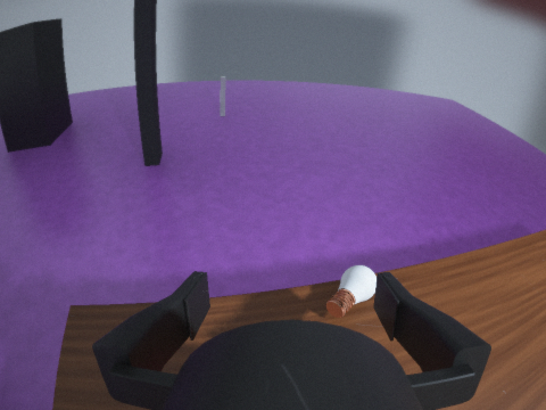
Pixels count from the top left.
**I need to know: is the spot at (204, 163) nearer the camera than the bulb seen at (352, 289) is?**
no

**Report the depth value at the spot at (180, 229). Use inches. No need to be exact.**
55in

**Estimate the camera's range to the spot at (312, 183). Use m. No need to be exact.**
1.81m

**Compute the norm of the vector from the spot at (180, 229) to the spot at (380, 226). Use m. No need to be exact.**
1.00m

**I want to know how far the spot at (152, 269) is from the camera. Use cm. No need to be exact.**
117cm

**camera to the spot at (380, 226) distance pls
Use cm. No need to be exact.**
150cm

